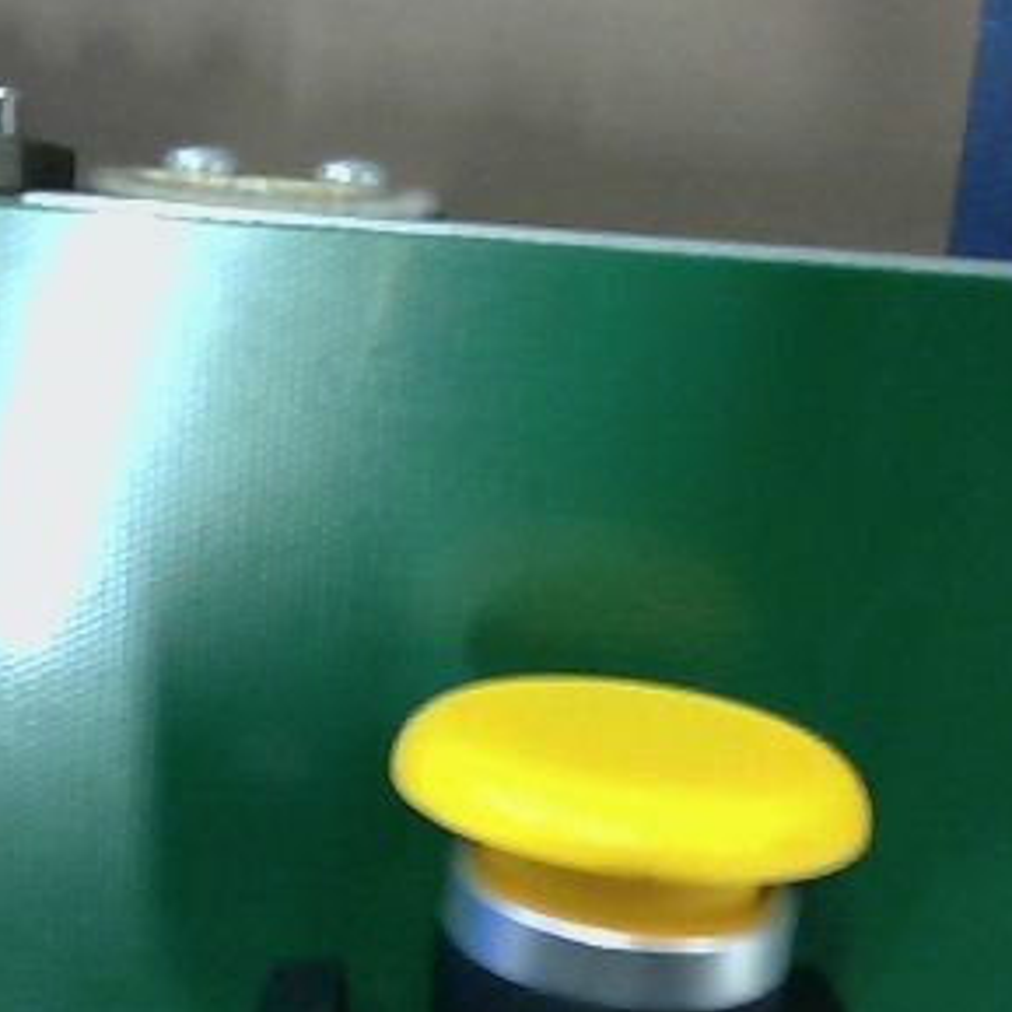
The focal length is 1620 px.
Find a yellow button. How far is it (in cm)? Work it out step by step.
Pixel: (632, 782)
Opposite edges: (395, 768), (866, 840)
Span in pixels = √((866 - 395)² + (840 - 768)²) = 476 px
Physical span ≈ 4.2 cm
Depth = focal length · physical span / span in pixels = 1620 · 4.2 / 476 = 14.3 cm
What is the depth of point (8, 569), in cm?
15.9
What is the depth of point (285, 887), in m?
0.164
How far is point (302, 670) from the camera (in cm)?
16.0
